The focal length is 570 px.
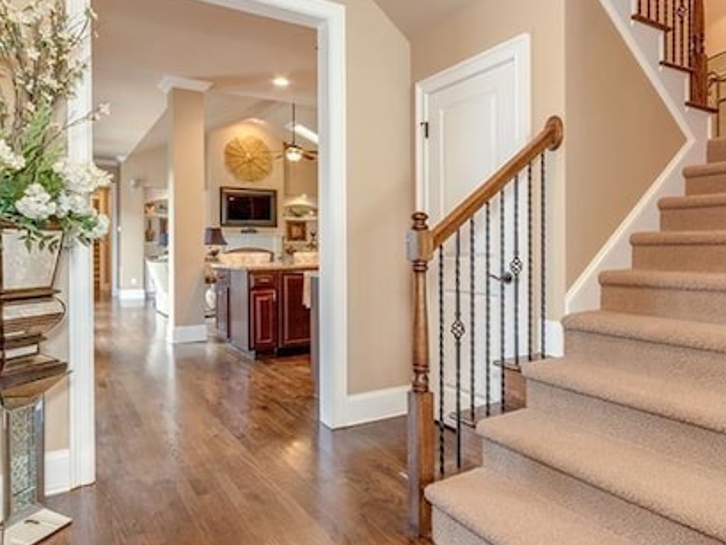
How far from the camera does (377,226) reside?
3.65 m

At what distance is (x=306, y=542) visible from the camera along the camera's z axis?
7.30 ft

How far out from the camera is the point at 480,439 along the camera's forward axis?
2.50 m

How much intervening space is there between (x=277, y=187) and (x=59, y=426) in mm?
6194

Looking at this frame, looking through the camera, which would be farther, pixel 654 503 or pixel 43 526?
pixel 43 526

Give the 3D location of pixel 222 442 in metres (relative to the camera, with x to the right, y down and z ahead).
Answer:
(-0.76, 0.94, 3.36)

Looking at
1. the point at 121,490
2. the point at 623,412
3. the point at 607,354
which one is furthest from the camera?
the point at 121,490

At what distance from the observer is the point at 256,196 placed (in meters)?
8.45

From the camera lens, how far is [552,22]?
257 cm

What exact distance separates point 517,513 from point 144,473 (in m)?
1.92

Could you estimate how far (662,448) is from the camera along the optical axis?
5.84ft

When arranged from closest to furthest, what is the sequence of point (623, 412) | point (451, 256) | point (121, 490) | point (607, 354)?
point (623, 412) → point (607, 354) → point (121, 490) → point (451, 256)

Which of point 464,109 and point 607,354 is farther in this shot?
point 464,109

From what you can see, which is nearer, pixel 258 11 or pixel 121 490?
pixel 121 490

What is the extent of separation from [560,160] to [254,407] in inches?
104

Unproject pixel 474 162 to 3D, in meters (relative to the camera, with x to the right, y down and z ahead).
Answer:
(0.64, -0.63, 3.15)

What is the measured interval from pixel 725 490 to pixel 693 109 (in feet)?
7.80

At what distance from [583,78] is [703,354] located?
1432 mm

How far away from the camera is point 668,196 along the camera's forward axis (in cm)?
295

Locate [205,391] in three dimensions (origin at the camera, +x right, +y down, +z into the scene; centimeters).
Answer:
(-116, 89, 454)

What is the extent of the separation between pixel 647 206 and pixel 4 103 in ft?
9.71

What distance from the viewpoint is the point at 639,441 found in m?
1.85

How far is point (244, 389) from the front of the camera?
15.0ft
